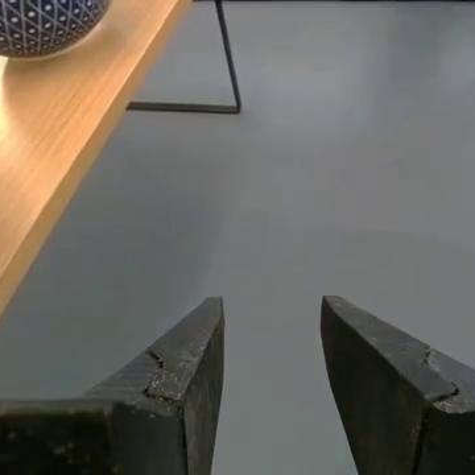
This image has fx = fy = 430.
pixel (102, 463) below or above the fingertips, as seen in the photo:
below
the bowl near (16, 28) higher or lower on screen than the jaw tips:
higher
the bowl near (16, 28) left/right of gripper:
left
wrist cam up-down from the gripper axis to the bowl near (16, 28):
86 millimeters up
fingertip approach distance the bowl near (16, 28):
163 millimeters
